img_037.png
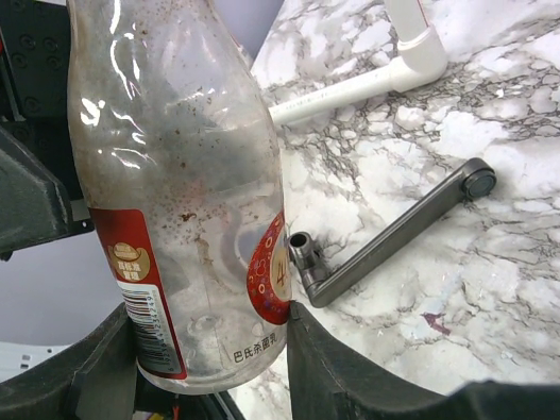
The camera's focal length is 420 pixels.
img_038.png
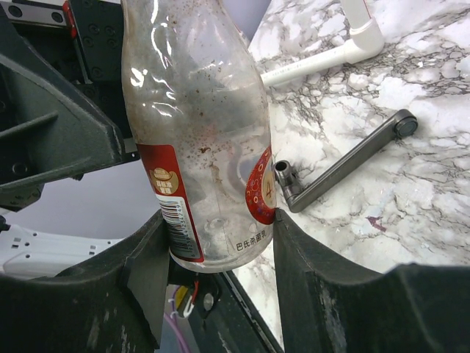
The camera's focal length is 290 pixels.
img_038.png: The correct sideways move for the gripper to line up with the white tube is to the right.
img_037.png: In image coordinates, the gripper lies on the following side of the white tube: left.
